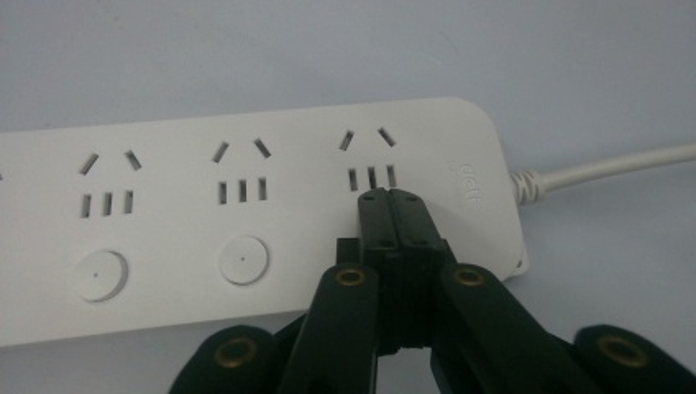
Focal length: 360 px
**Someone sees this photo reflected in a mirror. Which half, right or left, should they look at to find the white power strip? Answer in JSON.**
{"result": "right"}

**To protect a centred gripper from the white power strip, on which side should a bumper pad go, right or left? Answer in JSON.**
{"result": "left"}

